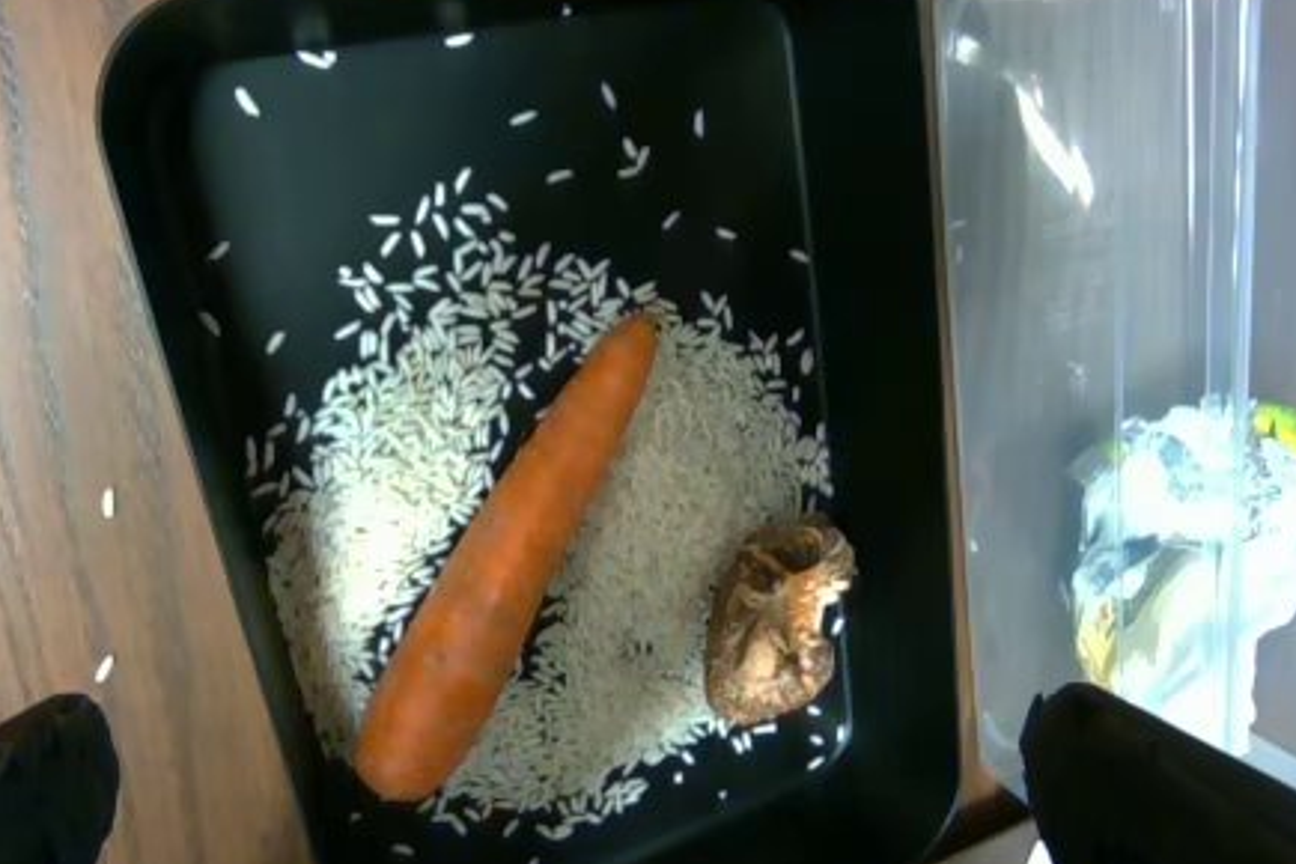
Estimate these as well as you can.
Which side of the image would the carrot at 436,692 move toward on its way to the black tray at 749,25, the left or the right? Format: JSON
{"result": "right"}

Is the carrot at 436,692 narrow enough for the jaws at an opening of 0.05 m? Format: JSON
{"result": true}

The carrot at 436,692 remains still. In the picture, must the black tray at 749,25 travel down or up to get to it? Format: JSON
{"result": "down"}

